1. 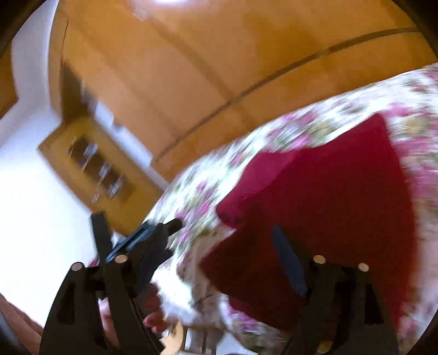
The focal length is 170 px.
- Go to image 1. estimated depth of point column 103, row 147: 213 centimetres
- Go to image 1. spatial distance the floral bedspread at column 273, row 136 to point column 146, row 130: 77 centimetres
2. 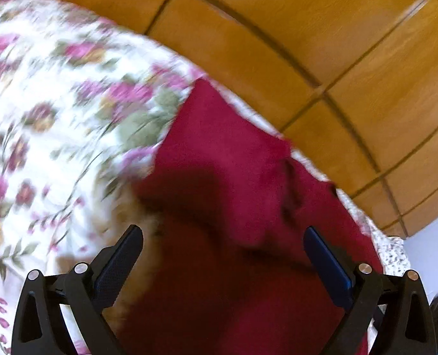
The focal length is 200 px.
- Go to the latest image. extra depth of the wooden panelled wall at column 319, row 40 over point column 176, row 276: 17 centimetres
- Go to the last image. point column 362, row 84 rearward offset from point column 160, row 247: 20 centimetres
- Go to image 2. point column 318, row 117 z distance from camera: 43 centimetres
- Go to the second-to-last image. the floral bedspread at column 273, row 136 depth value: 42 centimetres
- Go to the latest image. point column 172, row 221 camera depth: 15 centimetres
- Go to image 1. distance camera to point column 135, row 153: 225 centimetres
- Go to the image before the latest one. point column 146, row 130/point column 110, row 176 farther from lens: point column 110, row 176
